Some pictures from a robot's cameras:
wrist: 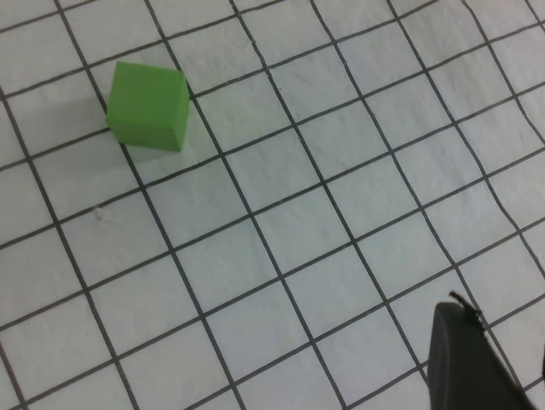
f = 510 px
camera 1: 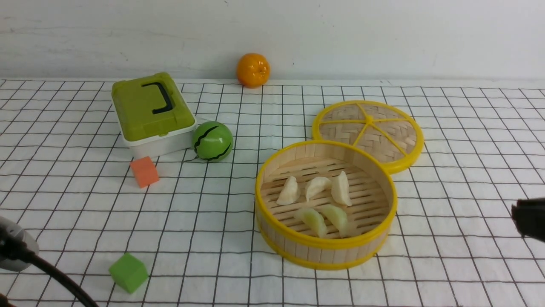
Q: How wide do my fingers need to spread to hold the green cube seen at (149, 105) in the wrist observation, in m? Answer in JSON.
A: {"value_m": 0.043}
